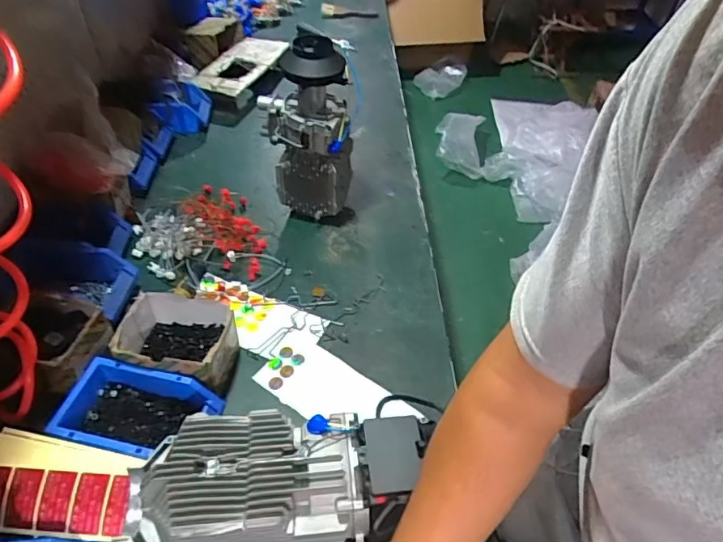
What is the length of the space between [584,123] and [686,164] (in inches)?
88.88

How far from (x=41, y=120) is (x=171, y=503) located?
0.869 m

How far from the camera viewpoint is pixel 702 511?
0.213 metres

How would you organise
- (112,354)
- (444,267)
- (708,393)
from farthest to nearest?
(444,267), (112,354), (708,393)

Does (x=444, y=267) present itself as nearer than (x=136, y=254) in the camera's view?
No

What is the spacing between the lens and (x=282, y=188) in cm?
99.9

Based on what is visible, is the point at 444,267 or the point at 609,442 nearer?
the point at 609,442

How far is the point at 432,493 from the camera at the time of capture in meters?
0.407

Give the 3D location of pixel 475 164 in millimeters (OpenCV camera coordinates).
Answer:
(537, -501, 2405)

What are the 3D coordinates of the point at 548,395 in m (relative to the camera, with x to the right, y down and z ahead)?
(0.136, 0.091, 0.373)

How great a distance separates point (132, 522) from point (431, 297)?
56.6 cm

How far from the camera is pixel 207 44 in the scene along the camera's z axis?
56.32 inches

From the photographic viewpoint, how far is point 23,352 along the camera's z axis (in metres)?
0.672

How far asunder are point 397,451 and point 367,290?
1.378 ft

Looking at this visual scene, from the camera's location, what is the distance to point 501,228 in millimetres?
2087

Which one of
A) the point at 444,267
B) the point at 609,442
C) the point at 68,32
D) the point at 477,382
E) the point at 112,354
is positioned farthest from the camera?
the point at 444,267

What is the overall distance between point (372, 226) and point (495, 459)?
70.7 centimetres

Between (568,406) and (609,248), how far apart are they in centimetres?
15.9

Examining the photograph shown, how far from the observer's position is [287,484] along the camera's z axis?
1.609 ft

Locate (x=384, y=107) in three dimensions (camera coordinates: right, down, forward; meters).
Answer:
(0.062, -0.433, 1.350)

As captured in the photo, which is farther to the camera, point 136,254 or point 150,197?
point 150,197

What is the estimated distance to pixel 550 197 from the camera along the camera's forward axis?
2.112 m

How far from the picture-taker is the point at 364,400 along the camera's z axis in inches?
30.19
